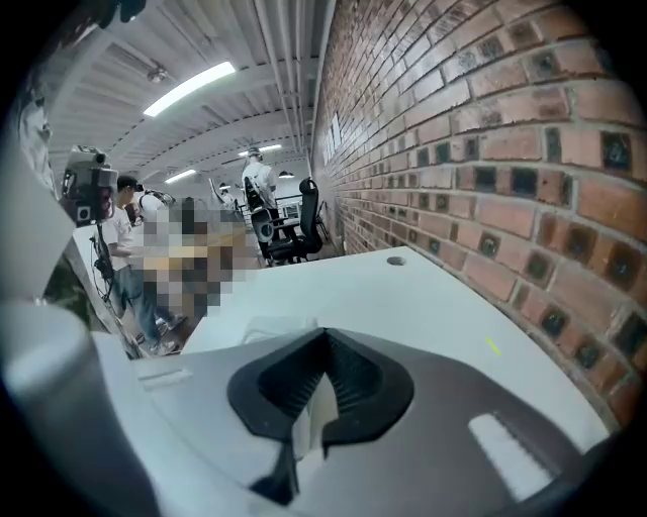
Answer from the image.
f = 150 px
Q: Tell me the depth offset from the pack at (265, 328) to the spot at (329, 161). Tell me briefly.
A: Just about 1.466 metres.
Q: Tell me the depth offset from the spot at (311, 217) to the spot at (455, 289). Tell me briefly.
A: Just about -1.198 metres.
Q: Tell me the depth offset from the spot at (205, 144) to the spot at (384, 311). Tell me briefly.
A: Just about -2.378 metres.
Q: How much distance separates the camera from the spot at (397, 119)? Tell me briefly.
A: The camera is 0.358 metres from the spot at (397, 119).
